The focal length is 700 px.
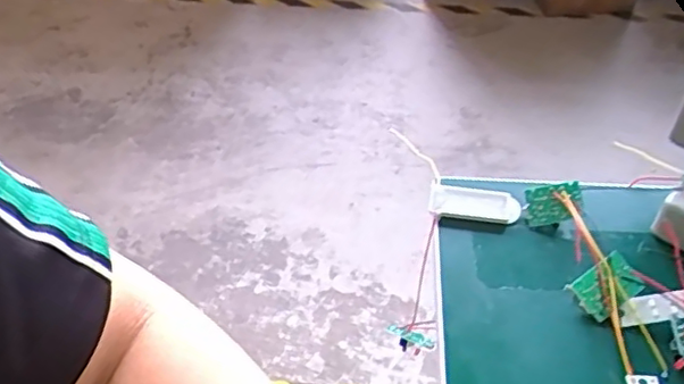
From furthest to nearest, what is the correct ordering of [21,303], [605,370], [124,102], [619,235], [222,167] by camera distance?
[124,102]
[222,167]
[619,235]
[605,370]
[21,303]

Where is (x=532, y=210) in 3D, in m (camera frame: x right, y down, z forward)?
(0.123, 0.012, 0.451)

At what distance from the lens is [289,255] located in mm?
1396

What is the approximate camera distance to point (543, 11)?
6.865ft

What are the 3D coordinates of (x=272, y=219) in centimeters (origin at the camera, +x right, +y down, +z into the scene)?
(-14.7, 5.8, 146.3)

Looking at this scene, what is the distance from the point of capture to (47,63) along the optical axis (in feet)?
6.30

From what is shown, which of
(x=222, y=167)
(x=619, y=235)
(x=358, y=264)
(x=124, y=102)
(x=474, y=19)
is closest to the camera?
(x=619, y=235)

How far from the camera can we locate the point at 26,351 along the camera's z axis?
255 mm

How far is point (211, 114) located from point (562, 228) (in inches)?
54.59

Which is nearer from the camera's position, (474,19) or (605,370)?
(605,370)

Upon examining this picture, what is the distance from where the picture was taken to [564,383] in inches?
14.57

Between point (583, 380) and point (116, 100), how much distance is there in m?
1.62

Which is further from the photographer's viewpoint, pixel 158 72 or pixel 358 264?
pixel 158 72

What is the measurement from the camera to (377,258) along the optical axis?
1391 millimetres

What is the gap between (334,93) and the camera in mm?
1797

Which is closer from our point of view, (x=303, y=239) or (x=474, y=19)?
(x=303, y=239)

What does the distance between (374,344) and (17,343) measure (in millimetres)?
1036

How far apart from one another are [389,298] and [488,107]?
655mm

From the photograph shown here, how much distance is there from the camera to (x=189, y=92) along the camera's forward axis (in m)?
1.78

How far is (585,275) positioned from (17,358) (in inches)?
11.84

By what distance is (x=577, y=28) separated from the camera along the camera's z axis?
1.97 metres

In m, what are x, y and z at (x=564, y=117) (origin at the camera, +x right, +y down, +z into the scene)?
(0.532, -0.178, 1.672)

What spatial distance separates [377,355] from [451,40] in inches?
41.61
